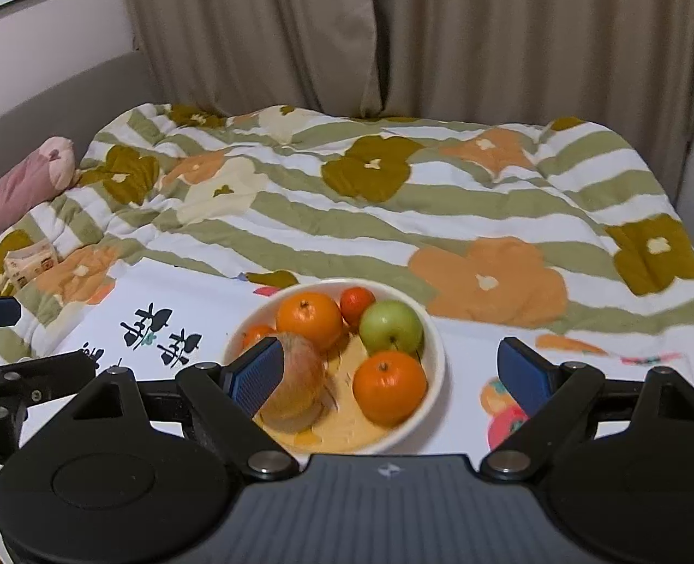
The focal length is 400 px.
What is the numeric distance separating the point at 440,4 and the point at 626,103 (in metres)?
0.676

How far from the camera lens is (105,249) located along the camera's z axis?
0.943 m

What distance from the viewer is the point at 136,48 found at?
56.43 inches

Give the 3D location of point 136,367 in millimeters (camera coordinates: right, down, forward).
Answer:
(-234, 97, 400)

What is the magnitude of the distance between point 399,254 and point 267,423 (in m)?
0.482

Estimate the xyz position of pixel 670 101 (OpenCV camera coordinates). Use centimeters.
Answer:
(98.8, -54.2, 86.2)

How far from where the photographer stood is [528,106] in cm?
112.2

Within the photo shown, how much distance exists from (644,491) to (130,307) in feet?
1.771

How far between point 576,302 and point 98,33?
190.9 cm

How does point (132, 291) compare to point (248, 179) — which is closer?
point (132, 291)

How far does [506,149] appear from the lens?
999mm

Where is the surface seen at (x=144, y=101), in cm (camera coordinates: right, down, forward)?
(-89.9, -75.5, 148.4)

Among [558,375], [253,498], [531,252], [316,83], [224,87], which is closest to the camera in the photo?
[253,498]

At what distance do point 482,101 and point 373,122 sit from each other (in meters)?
0.367

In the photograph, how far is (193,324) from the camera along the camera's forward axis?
441 mm

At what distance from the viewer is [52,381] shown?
0.134 meters

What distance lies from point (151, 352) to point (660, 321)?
0.718 metres

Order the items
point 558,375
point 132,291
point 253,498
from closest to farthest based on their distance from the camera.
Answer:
point 253,498 → point 558,375 → point 132,291

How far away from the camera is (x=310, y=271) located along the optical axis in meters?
0.782

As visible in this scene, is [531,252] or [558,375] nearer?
[558,375]

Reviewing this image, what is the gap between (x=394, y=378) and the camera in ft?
0.989

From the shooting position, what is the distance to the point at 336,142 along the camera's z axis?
1.132 meters

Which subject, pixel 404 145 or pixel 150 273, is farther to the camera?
pixel 404 145
